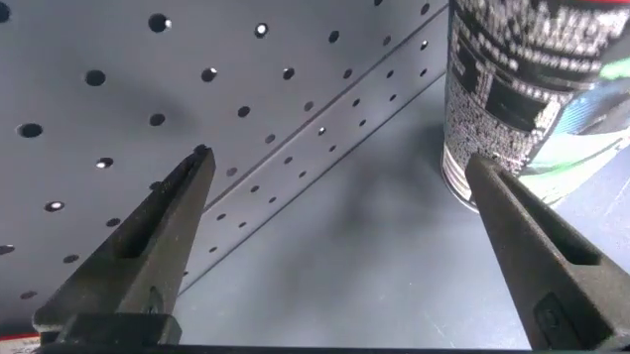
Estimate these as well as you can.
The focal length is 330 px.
Query: Distance of the point at (x=276, y=306) from the lens in millimeters? Roughly is fine. Answer in JSON.
Result: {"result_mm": 192}
Query: Which one is farther, camera-wise: the point at (x=436, y=129) or the point at (x=17, y=298)? Answer in JSON.
Result: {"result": "point at (x=436, y=129)"}
Query: What's the camera's distance to the point at (x=233, y=201) in millimeters? Roughly is fine. Answer in JSON.
Result: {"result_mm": 179}
Query: Nearer to camera: the point at (x=42, y=65), or the point at (x=229, y=337)? Answer in JSON.
Result: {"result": "point at (x=42, y=65)"}
